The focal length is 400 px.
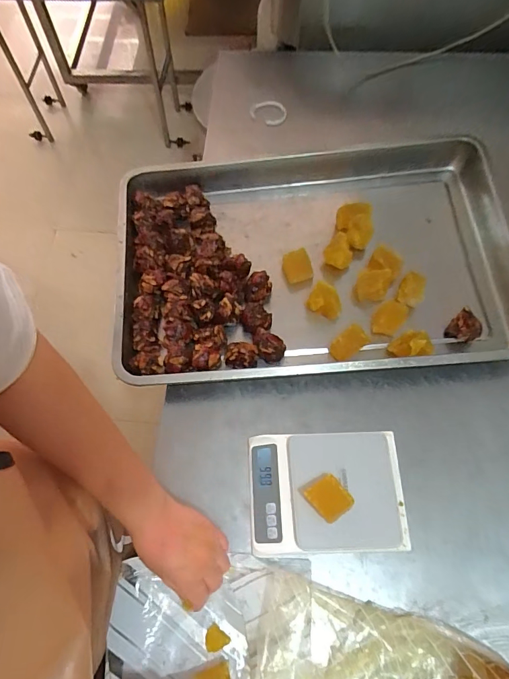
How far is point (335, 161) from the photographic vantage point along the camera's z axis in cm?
73.7

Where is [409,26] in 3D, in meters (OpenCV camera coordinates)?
(0.331, -0.660, 1.019)

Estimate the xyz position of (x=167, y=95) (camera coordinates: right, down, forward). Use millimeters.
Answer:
(-402, -1067, 1990)

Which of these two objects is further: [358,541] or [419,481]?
[419,481]

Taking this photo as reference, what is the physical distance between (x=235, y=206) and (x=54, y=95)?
79.04 inches

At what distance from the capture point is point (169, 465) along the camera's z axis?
53.8cm

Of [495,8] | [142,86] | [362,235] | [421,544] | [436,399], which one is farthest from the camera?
[142,86]

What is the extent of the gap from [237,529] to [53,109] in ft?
8.117

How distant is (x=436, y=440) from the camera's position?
0.540m

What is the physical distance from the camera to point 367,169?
741 mm

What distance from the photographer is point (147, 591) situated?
0.436m

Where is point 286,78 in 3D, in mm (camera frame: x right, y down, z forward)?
(62, -540, 965)

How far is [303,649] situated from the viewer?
0.406 meters

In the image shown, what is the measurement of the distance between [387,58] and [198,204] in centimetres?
51.6

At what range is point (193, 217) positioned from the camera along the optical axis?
693 mm

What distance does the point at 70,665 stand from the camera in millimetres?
215

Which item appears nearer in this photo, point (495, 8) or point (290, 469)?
point (290, 469)

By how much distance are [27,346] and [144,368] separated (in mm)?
232

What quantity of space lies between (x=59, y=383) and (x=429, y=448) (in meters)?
0.460

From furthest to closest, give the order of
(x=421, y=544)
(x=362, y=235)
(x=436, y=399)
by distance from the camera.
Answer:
(x=362, y=235) → (x=436, y=399) → (x=421, y=544)

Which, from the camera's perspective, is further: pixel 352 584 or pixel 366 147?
pixel 366 147

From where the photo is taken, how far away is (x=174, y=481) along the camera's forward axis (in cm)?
52.5

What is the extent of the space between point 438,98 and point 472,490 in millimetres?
844
